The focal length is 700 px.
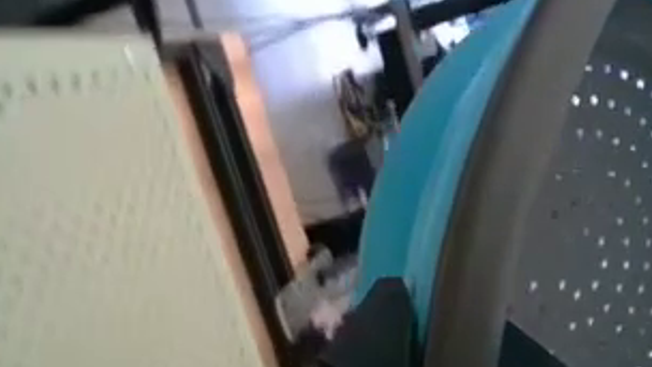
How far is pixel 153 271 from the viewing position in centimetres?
36.9

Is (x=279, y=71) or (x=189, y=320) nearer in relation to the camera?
(x=189, y=320)

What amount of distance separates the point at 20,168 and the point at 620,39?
0.826 ft

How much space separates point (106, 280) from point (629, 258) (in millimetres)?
247

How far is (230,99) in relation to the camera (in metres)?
0.80

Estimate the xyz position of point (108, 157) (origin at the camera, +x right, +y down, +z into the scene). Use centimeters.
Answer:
(-11.1, -1.3, 36.1)

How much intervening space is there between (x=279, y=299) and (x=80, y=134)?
0.47 meters

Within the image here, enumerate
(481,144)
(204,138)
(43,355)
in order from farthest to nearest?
1. (204,138)
2. (43,355)
3. (481,144)

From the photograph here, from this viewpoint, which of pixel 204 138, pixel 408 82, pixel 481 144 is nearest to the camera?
pixel 481 144

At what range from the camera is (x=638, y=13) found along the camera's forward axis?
15.4 cm

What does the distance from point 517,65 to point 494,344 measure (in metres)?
0.03

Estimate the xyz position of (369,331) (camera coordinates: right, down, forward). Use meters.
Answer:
(0.005, 0.018, 0.085)

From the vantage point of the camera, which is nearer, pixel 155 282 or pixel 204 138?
pixel 155 282

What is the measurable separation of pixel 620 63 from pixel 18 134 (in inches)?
10.02

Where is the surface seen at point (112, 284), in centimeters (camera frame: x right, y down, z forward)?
(-10.2, 4.8, 33.7)

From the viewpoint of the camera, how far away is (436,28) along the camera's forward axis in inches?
48.82

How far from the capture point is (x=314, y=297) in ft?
2.71

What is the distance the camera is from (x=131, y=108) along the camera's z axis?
393 millimetres

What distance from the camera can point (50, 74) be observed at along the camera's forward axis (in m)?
0.34

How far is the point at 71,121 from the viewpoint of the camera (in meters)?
0.34

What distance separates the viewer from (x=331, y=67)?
353.0 centimetres

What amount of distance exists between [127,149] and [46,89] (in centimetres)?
5.8

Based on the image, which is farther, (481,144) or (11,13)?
(11,13)
